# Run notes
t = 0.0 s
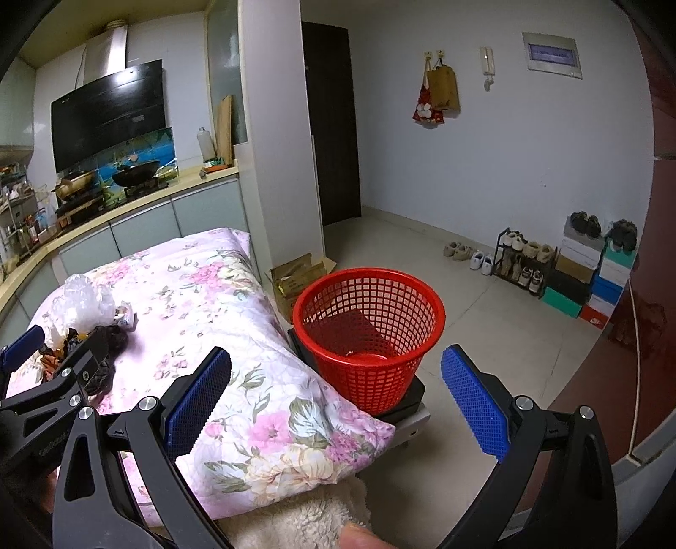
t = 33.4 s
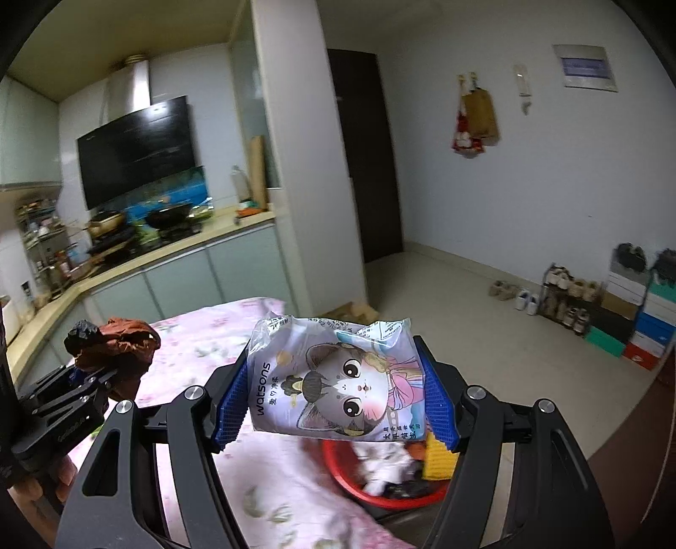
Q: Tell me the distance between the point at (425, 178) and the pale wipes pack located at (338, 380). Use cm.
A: About 228 cm, straight-line.
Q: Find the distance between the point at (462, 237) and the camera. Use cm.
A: Somewhere near 195 cm.
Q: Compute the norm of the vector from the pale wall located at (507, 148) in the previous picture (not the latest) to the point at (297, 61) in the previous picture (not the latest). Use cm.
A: About 137 cm apart.
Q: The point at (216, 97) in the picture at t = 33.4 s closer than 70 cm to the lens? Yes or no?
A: no
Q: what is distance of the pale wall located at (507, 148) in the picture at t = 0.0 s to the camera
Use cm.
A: 128 cm or so.
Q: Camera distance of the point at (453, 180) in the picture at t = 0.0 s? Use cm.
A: Estimated at 174 cm.
